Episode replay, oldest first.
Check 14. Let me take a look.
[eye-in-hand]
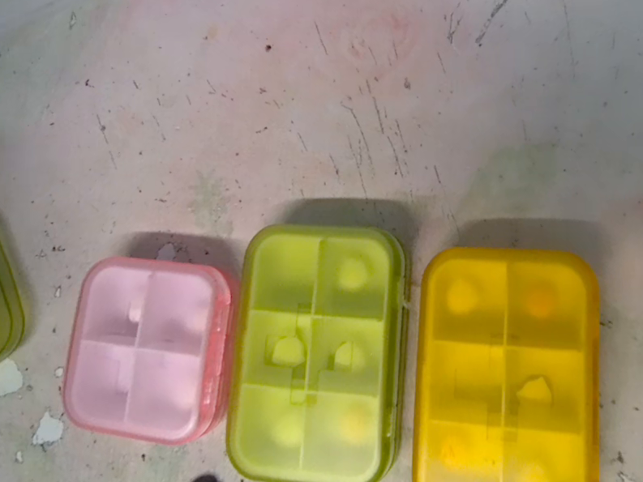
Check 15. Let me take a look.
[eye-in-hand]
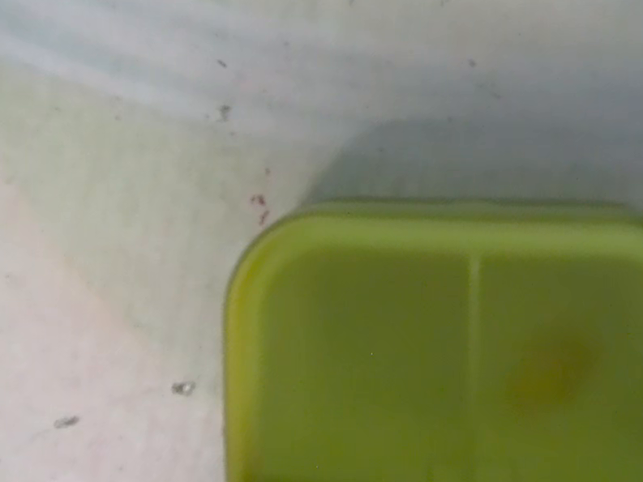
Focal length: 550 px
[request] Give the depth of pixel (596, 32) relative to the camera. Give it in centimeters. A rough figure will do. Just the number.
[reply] 8
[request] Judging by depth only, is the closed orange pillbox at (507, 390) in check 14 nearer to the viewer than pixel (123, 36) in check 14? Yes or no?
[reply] yes
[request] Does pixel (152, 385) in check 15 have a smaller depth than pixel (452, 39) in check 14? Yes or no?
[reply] yes
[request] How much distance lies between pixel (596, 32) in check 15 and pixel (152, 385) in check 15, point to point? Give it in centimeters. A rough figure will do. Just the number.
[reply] 10
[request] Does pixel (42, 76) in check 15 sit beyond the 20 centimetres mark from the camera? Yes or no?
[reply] no
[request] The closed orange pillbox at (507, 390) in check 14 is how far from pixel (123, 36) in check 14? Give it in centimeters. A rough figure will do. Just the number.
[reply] 26
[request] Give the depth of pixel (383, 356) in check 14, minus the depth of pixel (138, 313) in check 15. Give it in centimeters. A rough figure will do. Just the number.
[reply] 11
